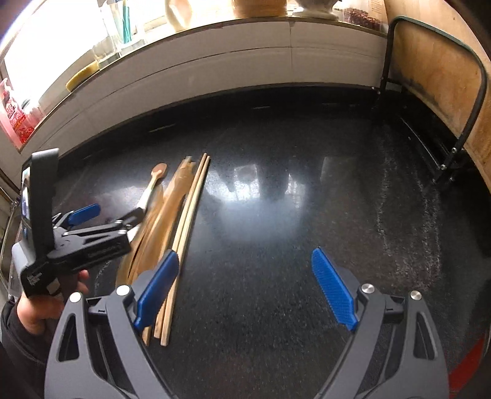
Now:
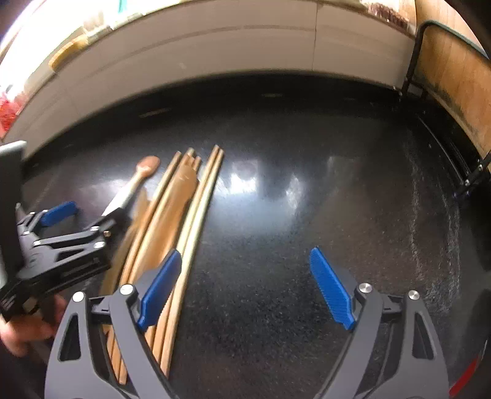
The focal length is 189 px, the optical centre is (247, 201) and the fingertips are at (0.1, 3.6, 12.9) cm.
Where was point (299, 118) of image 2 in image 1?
[281, 126]
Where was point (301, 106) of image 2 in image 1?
[284, 115]
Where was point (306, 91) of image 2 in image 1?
[289, 101]
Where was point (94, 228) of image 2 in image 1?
[118, 221]
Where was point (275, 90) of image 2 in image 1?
[263, 103]
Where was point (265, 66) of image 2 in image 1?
[252, 83]
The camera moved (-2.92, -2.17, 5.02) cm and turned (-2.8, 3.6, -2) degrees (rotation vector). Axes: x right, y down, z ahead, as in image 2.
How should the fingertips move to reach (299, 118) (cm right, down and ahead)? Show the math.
In image 1: (281, 126)
Lens distortion: too large to triangulate
Estimated depth: about 23.1 cm
Right of the camera: about 7.1 cm
Down from the camera: about -11.2 cm
From the fingertips = (right, down, depth) - fingertips = (7.1, -11.2, 23.1) - (0.1, 3.6, 12.9) = (7.0, -14.8, 10.2) cm
Would the fingertips close on that exact spot? no
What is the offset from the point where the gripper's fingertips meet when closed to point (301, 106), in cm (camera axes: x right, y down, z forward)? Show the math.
In image 1: (284, 115)
Lens distortion: too large to triangulate
Estimated depth: about 24.8 cm
Right of the camera: about 8.1 cm
Down from the camera: about -14.2 cm
From the fingertips = (right, down, depth) - fingertips = (8.1, -14.2, 24.8) - (0.1, 3.6, 12.9) = (8.0, -17.8, 11.9) cm
Would the fingertips close on that exact spot? no
